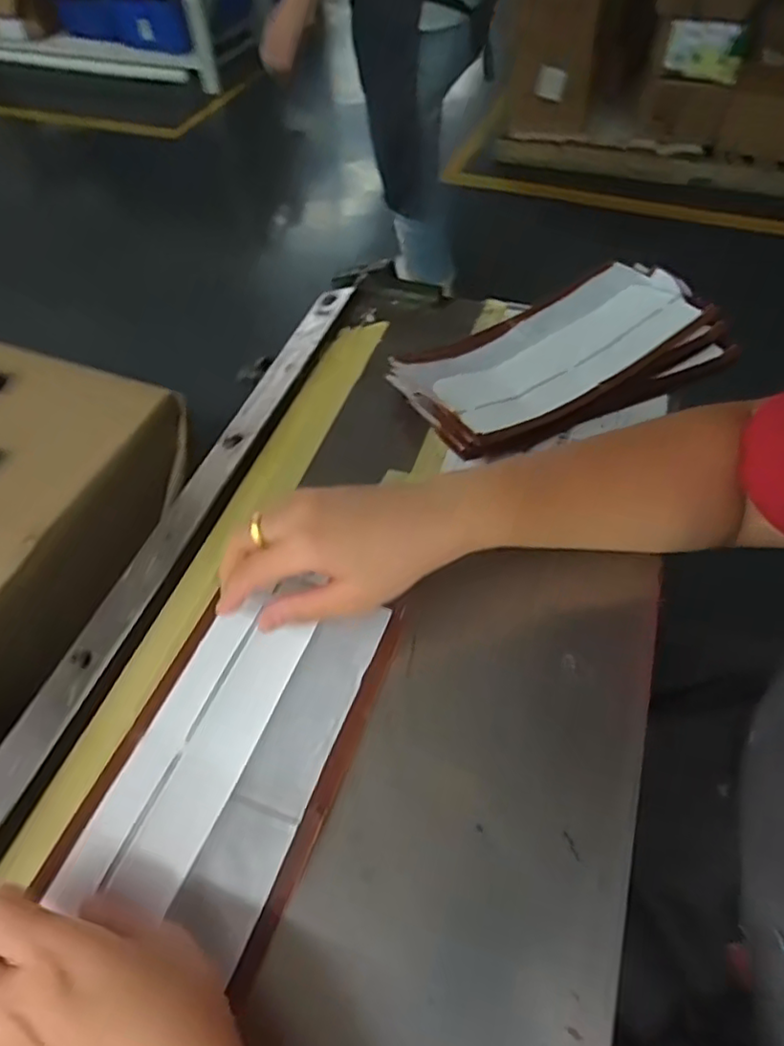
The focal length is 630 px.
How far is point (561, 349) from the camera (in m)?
0.447
